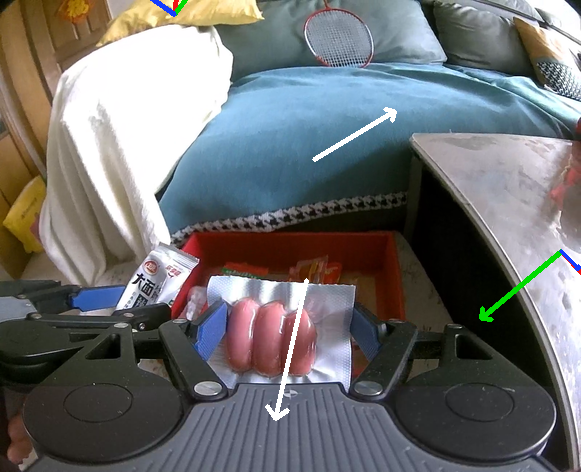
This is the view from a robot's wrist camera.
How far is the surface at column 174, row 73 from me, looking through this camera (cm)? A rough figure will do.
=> The surface at column 174, row 73 sits about 37 cm away.
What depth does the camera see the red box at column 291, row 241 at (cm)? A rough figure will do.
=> About 35 cm from the camera.
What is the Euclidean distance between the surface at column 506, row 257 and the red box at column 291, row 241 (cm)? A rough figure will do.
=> Somewhere around 25 cm.
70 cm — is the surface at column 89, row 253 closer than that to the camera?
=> yes
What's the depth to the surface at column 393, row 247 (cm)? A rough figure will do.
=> 30 cm from the camera.
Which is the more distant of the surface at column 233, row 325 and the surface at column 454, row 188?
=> The surface at column 454, row 188, by depth.
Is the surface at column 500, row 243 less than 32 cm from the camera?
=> yes
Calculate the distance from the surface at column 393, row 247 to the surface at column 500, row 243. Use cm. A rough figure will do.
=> Just about 14 cm.
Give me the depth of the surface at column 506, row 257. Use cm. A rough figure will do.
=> 15 cm.
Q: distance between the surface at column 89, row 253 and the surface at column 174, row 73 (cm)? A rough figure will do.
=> Estimated: 37 cm.
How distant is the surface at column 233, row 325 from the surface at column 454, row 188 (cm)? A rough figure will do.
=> My estimate is 22 cm.
